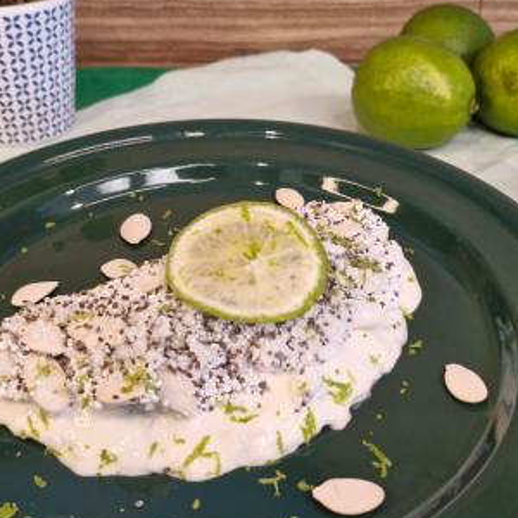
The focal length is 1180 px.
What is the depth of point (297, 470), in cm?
34.9
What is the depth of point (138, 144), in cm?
47.7
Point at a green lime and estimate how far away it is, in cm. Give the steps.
Pixel: (247, 263)
Opposite edges: (166, 261), (327, 266)
Size in pixels = sqrt((327 - 166)^2 + (266 - 261)^2) = 161 px
Actual size ≈ 5.2 cm
Distance = focal length * actual size / size in pixels = 1180 * 5.2 / 161 = 38.1 cm
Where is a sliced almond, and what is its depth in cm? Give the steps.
Pixel: (349, 496)
Opposite edges: (311, 494), (384, 498)
Size in pixels = sqrt((384 - 311)^2 + (498 - 494)^2) = 73 px
Actual size ≈ 2.1 cm
Distance = focal length * actual size / size in pixels = 1180 * 2.1 / 73 = 33.9 cm
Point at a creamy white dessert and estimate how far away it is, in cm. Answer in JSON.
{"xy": [199, 361], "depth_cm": 36.0}
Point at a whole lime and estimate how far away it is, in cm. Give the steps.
Pixel: (413, 92)
Opposite edges: (353, 82), (473, 104)
Size in pixels = sqrt((473 - 353)^2 + (104 - 82)^2) = 122 px
Actual size ≈ 5.2 cm
Distance = focal length * actual size / size in pixels = 1180 * 5.2 / 122 = 50.3 cm
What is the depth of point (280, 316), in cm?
36.8
